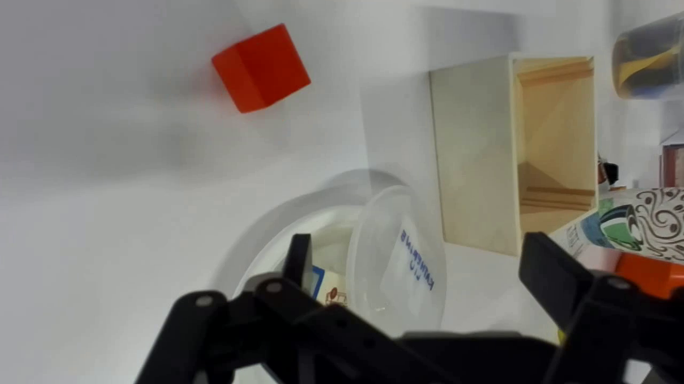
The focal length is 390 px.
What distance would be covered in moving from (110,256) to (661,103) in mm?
732

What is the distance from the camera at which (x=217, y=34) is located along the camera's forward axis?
188 mm

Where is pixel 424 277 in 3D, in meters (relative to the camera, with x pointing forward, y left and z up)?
(0.266, -0.053, -0.056)

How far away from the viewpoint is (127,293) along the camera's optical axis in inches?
6.78

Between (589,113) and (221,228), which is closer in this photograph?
(221,228)

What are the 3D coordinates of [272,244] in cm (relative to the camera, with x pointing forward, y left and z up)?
(21.1, 3.9, -2.7)

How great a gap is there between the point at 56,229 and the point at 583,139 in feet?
1.206

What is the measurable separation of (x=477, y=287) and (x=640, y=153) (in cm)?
39.5

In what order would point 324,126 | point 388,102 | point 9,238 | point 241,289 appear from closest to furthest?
point 9,238 → point 241,289 → point 324,126 → point 388,102

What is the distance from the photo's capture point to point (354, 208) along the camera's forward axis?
0.240 m

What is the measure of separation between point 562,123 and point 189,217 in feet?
1.034

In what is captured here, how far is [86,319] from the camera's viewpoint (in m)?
0.163

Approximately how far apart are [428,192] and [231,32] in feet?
0.565

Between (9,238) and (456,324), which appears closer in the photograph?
(9,238)

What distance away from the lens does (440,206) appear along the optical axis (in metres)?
0.302

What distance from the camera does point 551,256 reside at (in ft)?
0.448

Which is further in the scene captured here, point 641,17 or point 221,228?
point 641,17

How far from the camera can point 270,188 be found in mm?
211

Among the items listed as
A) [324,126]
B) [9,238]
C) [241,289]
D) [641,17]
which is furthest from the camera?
[641,17]

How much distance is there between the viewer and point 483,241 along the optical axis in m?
0.279

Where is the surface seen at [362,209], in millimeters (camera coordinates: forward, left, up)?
(239, -10, -9)

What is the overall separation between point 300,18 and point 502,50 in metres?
0.203

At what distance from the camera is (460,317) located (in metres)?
0.325
